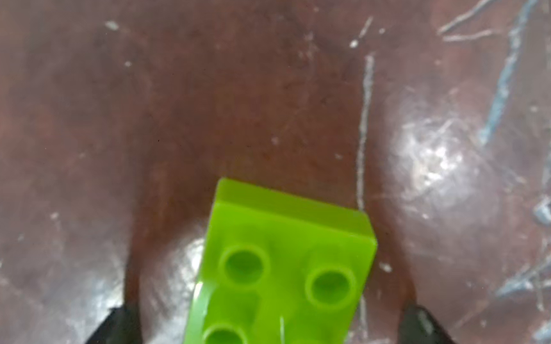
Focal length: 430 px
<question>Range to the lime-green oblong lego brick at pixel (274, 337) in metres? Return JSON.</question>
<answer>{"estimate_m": 0.091}</answer>
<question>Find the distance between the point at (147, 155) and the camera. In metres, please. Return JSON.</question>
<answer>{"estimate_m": 0.088}</answer>
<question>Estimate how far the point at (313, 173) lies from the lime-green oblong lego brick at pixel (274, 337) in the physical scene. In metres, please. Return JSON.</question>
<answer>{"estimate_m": 0.030}</answer>
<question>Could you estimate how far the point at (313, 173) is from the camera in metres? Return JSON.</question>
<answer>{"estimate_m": 0.091}</answer>
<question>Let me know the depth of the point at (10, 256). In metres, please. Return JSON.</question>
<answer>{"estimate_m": 0.098}</answer>
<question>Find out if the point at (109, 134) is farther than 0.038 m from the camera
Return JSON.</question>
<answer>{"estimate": true}</answer>
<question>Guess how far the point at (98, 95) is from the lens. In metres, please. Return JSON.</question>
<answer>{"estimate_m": 0.083}</answer>
